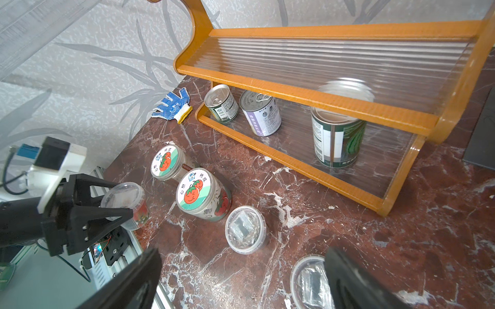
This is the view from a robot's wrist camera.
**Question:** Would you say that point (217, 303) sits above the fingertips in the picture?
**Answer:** No

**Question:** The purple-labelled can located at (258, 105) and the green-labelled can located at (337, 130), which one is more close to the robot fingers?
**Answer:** The green-labelled can

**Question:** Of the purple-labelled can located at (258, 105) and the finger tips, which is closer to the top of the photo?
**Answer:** The purple-labelled can located at (258, 105)

